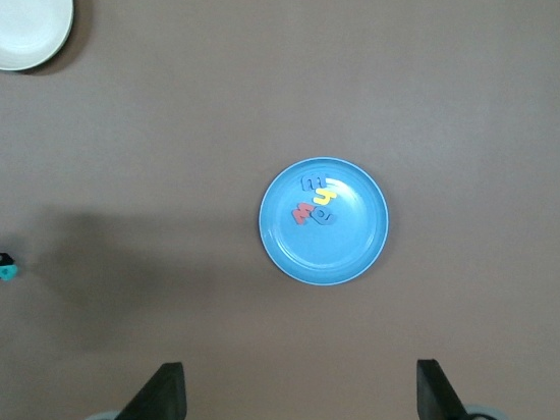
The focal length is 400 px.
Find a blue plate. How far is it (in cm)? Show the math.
Position in the image: (324, 215)
Opposite edges: (260, 221), (388, 221)
Span in the image = 388 - 260 = 128 px
Physical span ≈ 19.7 cm
Depth = focal length * physical span / span in the image = 400 * 19.7 / 128 = 61.6 cm
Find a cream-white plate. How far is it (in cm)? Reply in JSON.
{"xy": [37, 6], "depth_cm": 58.7}
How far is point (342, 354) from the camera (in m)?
0.650
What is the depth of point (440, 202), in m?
0.617
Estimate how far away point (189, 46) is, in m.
0.596
